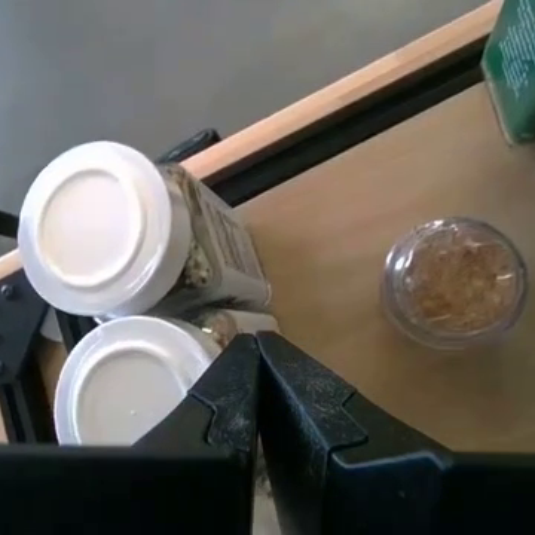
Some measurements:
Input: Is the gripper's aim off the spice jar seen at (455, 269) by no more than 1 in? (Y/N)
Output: N.
